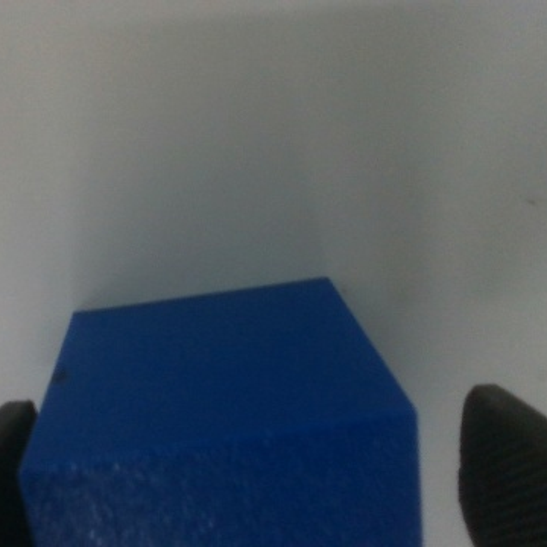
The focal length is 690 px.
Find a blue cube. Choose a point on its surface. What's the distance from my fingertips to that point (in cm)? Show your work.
Where the fingertips would meet: at (264, 442), depth ≈ 11.9 cm
Blue cube: at (227, 430), depth ≈ 9.2 cm
Forward = object depth - fingertip depth = 9.2 - 11.9 = -2.7 cm
Right of the fingertips ≈ -0.6 cm
Down from the fingertips ≈ -0.8 cm
Total distance = sqrt(forward^2 + right^2 + down^2) = sqrt((-2.7)^2 + (-0.6)^2 + (-0.8)^2) = 2.9 cm
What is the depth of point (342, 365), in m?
0.106
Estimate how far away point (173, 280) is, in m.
0.128
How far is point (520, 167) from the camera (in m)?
0.130
